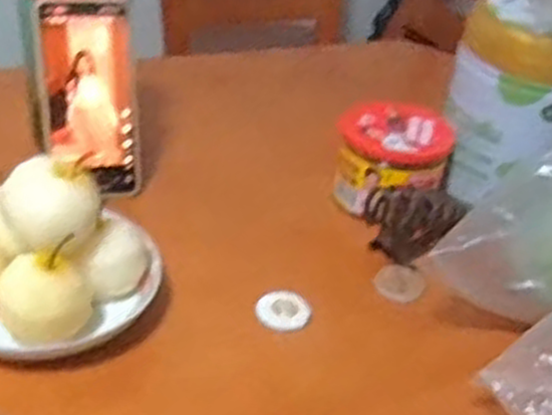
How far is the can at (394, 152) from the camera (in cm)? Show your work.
Opposite edges: (337, 157), (450, 157)
Physical size ≈ 10.5 cm
Size in pixels = 450 - 337 = 113 px
Focal length ≈ 790 px
Depth = focal length * physical size / size in pixels = 790 * 10.5 / 113 = 73.4 cm
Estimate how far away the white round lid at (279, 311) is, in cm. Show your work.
Opposite edges: (254, 311), (312, 311)
Physical size ≈ 4.5 cm
Size in pixels = 312 - 254 = 58 px
Depth = focal length * physical size / size in pixels = 790 * 4.5 / 58 = 61.3 cm
